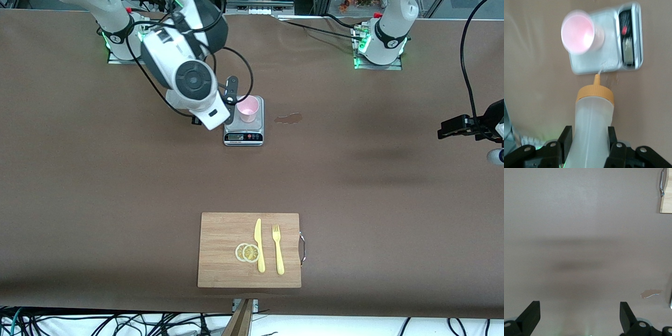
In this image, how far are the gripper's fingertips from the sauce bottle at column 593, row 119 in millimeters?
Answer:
19 mm.
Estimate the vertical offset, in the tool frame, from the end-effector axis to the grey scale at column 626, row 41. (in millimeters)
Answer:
144 mm up.
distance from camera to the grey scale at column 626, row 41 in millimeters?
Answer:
332 mm.
